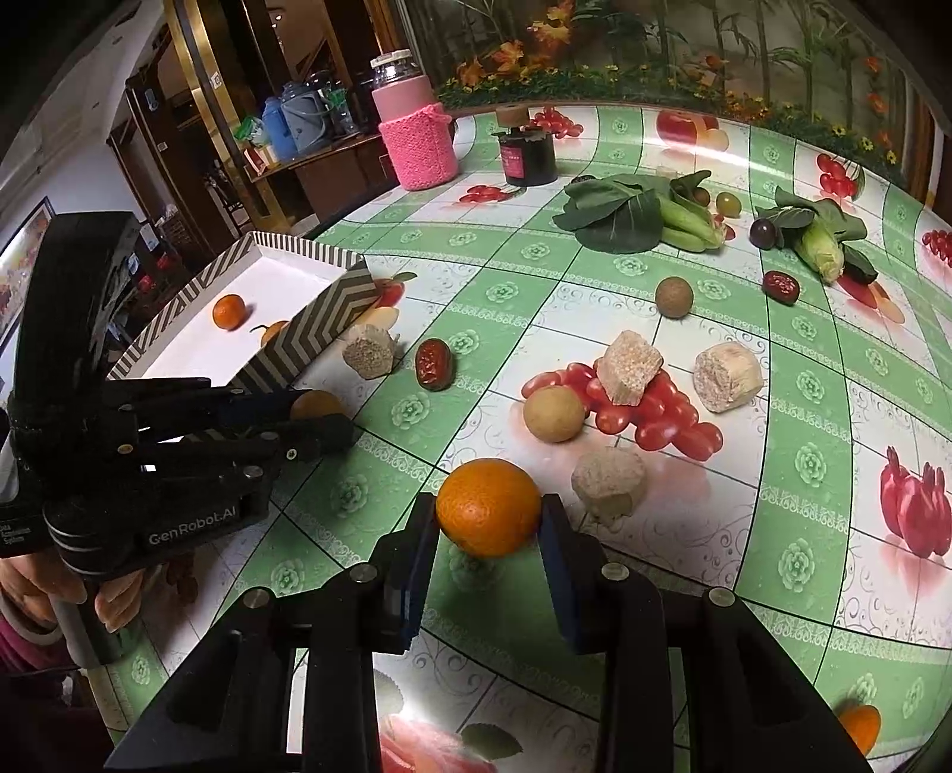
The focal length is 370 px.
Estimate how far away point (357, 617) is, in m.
0.064
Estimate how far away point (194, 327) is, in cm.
28.4
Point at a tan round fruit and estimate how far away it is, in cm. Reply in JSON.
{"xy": [553, 411], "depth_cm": 14.2}
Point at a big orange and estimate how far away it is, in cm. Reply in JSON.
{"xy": [487, 503], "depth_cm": 10.8}
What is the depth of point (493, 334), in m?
0.202
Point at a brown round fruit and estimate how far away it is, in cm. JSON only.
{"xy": [672, 294], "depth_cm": 17.1}
